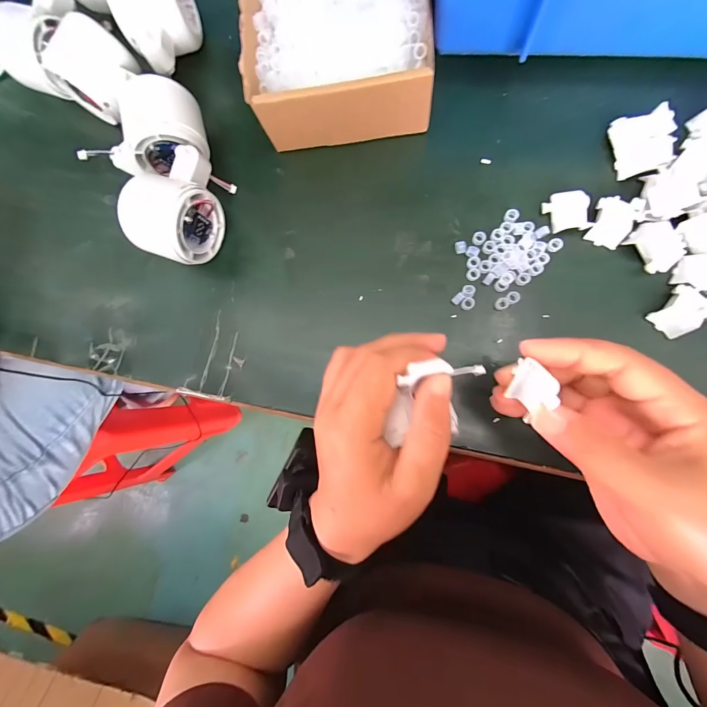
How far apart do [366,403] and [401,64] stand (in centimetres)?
24.3

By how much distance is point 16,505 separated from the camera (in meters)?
0.493

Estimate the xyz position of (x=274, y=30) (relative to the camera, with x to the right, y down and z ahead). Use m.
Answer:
(-0.061, -0.250, 0.252)

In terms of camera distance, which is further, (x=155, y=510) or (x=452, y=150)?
(x=155, y=510)

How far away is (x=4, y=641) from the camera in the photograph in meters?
1.051

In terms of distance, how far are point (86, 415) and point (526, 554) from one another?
0.646 metres

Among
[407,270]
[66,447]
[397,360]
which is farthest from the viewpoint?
[66,447]

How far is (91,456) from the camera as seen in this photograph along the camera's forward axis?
0.640 meters

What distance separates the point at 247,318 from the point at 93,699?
96.7cm

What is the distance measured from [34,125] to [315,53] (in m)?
0.309

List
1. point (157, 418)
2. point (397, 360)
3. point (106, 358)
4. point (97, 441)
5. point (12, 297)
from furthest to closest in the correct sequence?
1. point (157, 418)
2. point (97, 441)
3. point (12, 297)
4. point (106, 358)
5. point (397, 360)

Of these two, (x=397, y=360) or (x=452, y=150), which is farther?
(x=452, y=150)

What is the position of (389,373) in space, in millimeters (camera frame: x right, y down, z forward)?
(19, 11, 171)

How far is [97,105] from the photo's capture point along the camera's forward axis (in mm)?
277

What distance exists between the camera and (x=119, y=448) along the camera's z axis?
2.302 feet

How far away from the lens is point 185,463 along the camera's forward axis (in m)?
1.084

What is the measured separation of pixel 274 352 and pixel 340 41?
0.239 metres

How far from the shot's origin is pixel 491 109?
260 mm

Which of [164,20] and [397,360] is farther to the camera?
[164,20]

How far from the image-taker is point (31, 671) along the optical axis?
0.661m

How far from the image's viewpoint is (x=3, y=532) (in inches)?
19.46

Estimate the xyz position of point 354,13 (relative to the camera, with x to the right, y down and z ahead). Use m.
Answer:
(0.001, -0.254, 0.244)
